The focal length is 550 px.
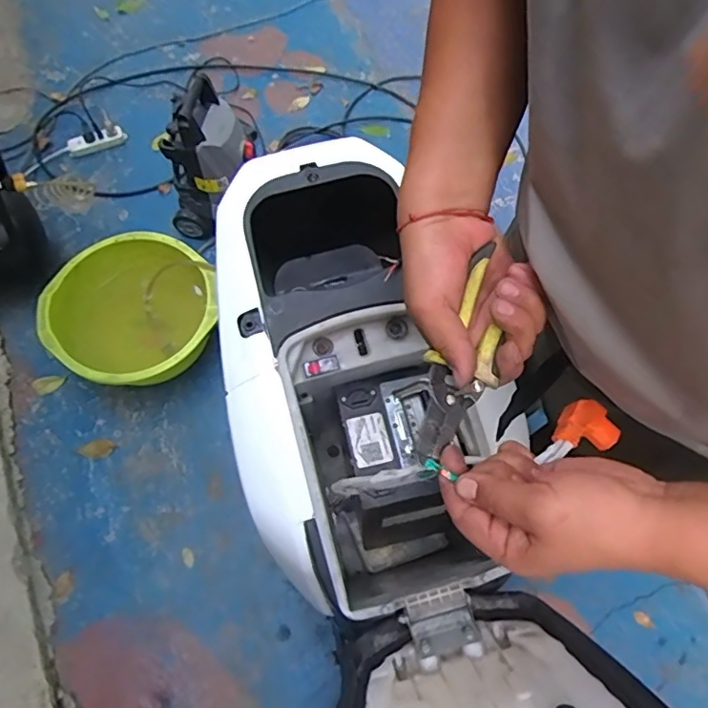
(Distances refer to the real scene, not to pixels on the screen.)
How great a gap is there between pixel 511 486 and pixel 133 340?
1.177 m

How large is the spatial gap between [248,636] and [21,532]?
0.533 metres

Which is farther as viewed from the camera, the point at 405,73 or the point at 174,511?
the point at 405,73

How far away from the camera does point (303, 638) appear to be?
3.838ft

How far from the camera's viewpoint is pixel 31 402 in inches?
51.41

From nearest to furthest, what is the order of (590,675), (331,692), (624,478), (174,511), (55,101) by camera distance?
(624,478)
(590,675)
(331,692)
(174,511)
(55,101)

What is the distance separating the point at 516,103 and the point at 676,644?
1263 millimetres

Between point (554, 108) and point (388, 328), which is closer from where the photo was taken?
point (554, 108)

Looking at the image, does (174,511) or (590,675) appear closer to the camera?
(590,675)

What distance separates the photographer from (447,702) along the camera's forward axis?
1.733 feet

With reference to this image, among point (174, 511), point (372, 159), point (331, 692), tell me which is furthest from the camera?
point (174, 511)

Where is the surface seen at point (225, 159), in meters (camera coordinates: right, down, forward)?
(-0.314, -0.475, 1.342)

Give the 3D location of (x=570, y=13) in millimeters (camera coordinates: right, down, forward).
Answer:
(106, -167, 269)

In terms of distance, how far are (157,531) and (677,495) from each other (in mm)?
1150

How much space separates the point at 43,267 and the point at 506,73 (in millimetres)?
1438

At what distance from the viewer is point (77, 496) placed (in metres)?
1.231

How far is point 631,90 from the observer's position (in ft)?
0.817

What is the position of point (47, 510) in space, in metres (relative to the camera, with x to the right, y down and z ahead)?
(-0.675, 0.343, 1.205)

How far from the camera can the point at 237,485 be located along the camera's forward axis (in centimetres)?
128.8

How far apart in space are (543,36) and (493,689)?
21.62 inches

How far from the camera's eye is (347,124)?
5.541 feet

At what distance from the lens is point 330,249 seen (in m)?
0.888

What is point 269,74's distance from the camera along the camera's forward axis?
69.43 inches
